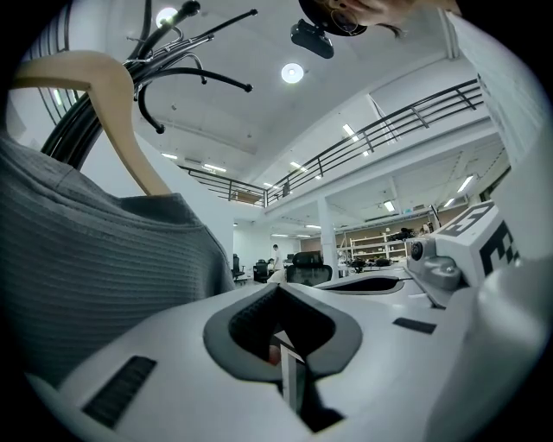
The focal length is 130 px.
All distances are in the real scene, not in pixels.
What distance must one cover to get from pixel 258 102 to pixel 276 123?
1004mm

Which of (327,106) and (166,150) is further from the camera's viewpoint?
(166,150)

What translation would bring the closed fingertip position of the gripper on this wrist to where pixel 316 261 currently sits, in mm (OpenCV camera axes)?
(389, 354, 1140)

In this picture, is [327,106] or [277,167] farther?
[277,167]

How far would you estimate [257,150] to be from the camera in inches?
210.54

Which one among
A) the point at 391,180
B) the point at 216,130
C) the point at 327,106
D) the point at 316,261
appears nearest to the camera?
the point at 316,261

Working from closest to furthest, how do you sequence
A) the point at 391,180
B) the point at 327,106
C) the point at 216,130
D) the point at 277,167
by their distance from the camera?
1. the point at 391,180
2. the point at 327,106
3. the point at 216,130
4. the point at 277,167

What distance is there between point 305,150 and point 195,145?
15.182 ft

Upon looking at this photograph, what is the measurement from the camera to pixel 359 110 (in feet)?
10.346

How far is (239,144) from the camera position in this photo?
16.478 ft

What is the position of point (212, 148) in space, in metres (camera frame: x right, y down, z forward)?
(-2.779, -3.125, 4.914)

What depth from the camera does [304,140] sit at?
445.2 centimetres

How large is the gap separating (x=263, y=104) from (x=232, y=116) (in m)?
1.218

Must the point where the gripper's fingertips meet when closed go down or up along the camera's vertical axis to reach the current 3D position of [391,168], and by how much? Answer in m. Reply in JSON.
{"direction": "up", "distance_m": 1.039}

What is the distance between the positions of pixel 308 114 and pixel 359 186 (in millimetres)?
3129

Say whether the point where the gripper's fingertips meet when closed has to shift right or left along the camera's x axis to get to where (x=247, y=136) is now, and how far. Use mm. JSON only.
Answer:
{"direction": "left", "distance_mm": 1188}

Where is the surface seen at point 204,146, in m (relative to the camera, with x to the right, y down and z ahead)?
(-3.098, -3.181, 4.701)

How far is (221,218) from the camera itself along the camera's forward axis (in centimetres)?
232.4

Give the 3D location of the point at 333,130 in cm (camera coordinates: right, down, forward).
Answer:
(211.0, -335.5, 406.6)

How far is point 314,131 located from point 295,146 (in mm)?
928

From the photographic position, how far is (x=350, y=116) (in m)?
3.435

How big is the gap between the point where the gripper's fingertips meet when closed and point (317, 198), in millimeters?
3285

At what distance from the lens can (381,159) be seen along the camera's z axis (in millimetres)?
2007

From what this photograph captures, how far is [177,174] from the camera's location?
1.826 metres

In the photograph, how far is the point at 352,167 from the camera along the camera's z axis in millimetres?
2402

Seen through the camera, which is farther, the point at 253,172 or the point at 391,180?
the point at 253,172

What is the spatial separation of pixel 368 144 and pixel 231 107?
4281 mm
